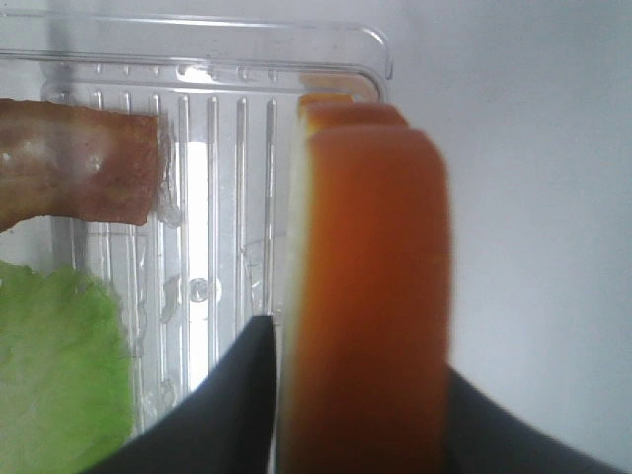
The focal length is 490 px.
[request] what depth is the spot at pixel <260, 26> at
Tell me briefly.
[reply] It's 17.9 cm away.
[request] Where along the depth axis is the spot at pixel <486, 244>, counting from the camera? Tell me briefly.
[reply] It's about 19.4 cm away.
[request] Compare the spot at pixel <319, 241> with the spot at pixel <85, 168>: which one is closer to the camera? Tell me briefly.
[reply] The spot at pixel <319, 241> is nearer.
[request] I need the actual distance from the spot at pixel <576, 86> to the spot at pixel <319, 241>, not the on-screen one. Tell me briefly.
[reply] Just about 15.6 cm.
